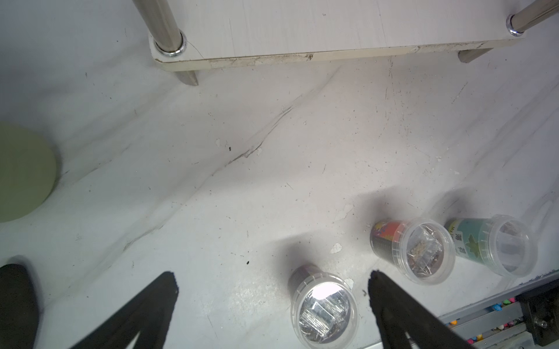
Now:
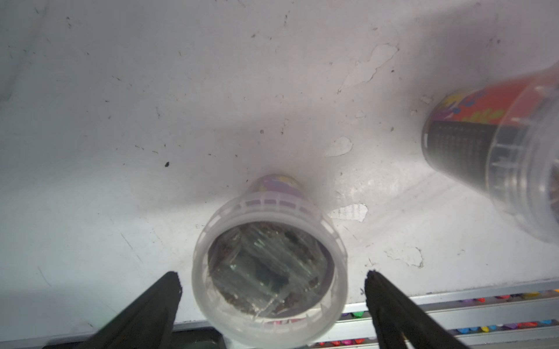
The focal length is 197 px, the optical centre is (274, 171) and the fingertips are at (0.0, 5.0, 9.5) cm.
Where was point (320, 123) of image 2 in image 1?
[326, 237]
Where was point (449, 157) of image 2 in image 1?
[382, 252]
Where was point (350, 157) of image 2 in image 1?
[341, 253]
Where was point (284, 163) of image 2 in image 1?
[311, 257]
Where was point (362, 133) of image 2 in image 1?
[345, 241]
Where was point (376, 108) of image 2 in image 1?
[349, 229]
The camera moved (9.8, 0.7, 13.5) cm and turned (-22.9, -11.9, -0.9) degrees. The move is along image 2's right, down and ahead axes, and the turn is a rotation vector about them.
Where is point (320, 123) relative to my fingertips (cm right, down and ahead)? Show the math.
Same point in image 1: (326, 237)
Lens distortion: small
Corrected for the turn = (326, 237) rotated by (22.9, 11.9, 0.9) degrees = (369, 159)
Disparity in x = 369 − 320 = 49 px
Pixels from centre = 369 − 274 = 95 px
Depth = (focal length × move right − pixels from centre × move ahead) / disparity = (197 × 9.8 − 95 × 13.5) / 49 = (1930.6 − 1282.5) / 49 = 648.1 / 49 = 13.2 cm
Right of the camera = (x − centre x) × depth / focal length = (320 − 274) × 13.2 / 197 = 3.1 cm
Down from the camera = (y − centre y) × depth / focal length = (123 − 171) × 13.2 / 197 = -3.2 cm
Offset = (right, down, depth) − fingertips = (3.1, -3.2, 13.2) − (0.0, 5.0, 9.5) = (3.1, -8.2, 3.7) cm
Between the fingers? no
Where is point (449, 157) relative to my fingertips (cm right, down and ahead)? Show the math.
Same point in image 1: (382, 252)
Lens distortion: small, but non-square pixels can throw off triangulation
Estimated depth ≈ 10.3 cm
Right of the camera = (x − centre x) × depth / focal length = (449 − 274) × 10.3 / 197 = 9.1 cm
Down from the camera = (y − centre y) × depth / focal length = (157 − 171) × 10.3 / 197 = -0.7 cm
Offset = (right, down, depth) − fingertips = (9.1, -0.7, 10.3) − (0.0, 5.0, 9.5) = (9.1, -5.7, 0.8) cm
Between the fingers? no
